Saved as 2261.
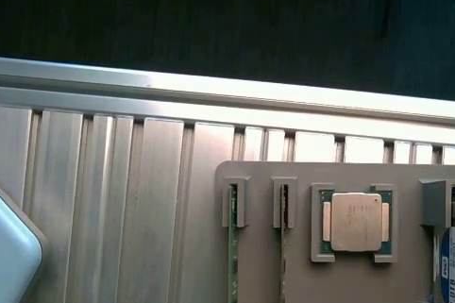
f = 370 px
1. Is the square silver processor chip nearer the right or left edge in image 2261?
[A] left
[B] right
B
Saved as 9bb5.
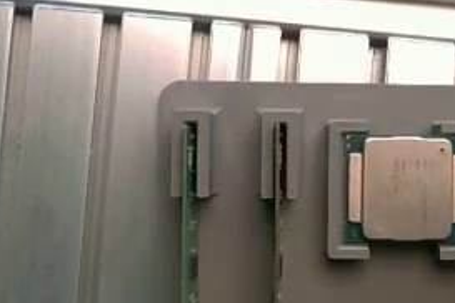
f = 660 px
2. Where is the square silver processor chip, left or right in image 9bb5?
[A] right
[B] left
A
